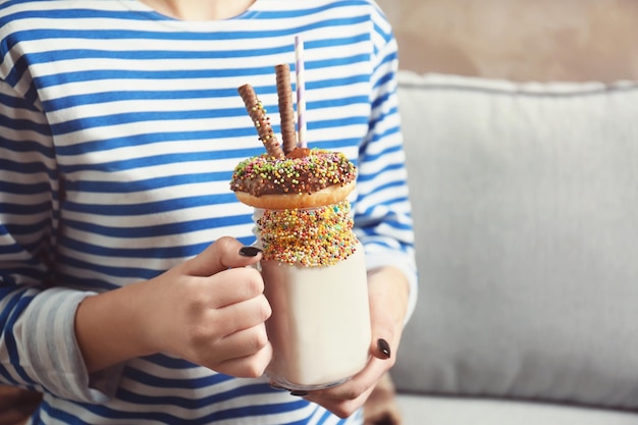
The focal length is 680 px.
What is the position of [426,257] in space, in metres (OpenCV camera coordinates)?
(0.20, 0.08, 1.28)

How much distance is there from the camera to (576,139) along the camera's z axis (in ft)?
4.05

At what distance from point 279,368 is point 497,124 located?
31.7 inches

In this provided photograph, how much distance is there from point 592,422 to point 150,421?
0.86m

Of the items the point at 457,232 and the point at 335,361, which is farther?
the point at 457,232

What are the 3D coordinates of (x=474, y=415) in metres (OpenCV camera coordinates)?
(0.29, 0.38, 1.27)

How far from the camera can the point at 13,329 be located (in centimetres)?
71

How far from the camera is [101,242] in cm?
74

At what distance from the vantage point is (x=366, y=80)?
826mm

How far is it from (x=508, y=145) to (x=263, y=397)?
2.36 ft

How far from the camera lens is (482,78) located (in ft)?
4.62

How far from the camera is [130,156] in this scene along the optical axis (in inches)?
27.9

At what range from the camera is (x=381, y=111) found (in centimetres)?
88

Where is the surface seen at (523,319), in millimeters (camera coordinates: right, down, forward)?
(379, 198, 1252)

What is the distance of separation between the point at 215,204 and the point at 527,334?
2.50 feet

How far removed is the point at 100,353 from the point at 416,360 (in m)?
0.74

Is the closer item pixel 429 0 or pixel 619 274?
pixel 619 274

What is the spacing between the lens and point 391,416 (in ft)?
3.93

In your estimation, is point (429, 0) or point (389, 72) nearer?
point (389, 72)

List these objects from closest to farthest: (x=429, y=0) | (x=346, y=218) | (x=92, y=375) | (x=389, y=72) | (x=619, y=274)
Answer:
1. (x=346, y=218)
2. (x=92, y=375)
3. (x=389, y=72)
4. (x=619, y=274)
5. (x=429, y=0)

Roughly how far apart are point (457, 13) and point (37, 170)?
107 centimetres

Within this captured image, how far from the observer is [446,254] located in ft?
4.16

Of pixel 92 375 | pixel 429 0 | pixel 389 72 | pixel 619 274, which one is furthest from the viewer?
pixel 429 0
